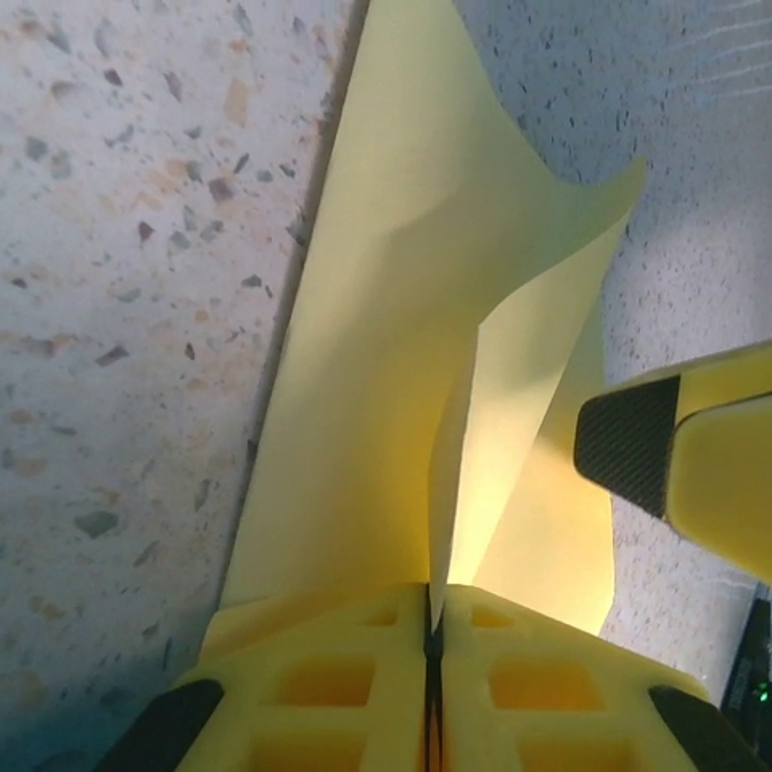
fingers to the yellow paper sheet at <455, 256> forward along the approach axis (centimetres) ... 5
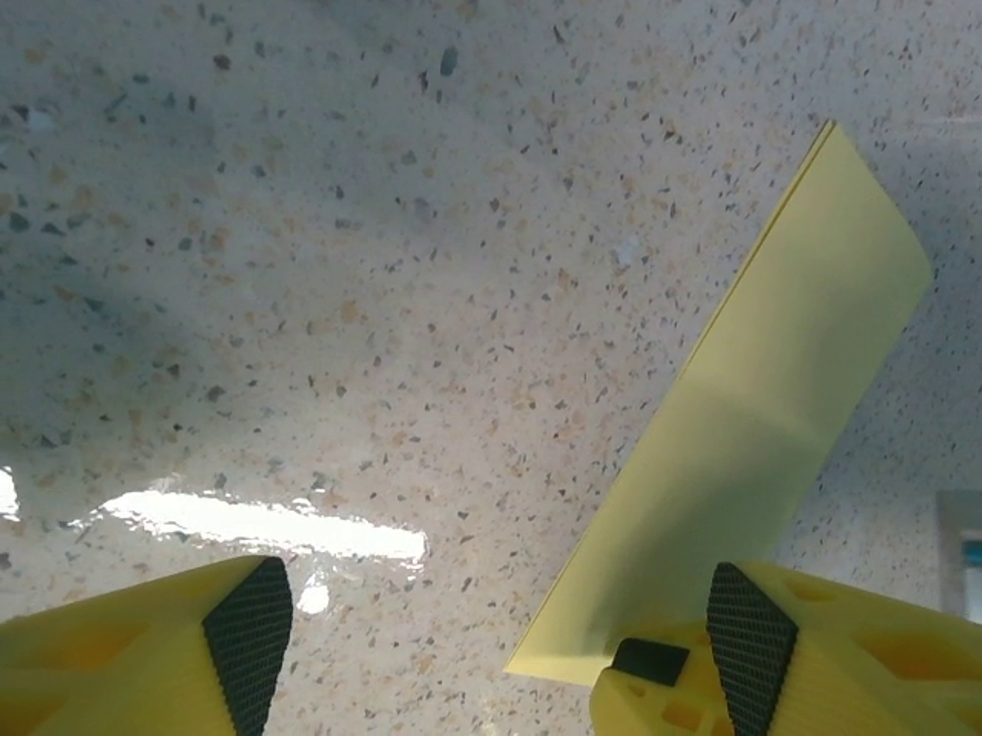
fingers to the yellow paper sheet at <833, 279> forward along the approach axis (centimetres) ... 13
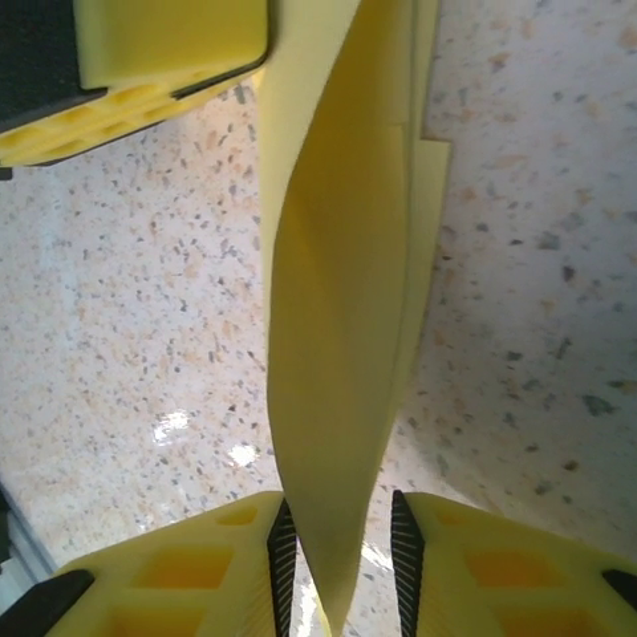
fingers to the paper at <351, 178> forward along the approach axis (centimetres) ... 2
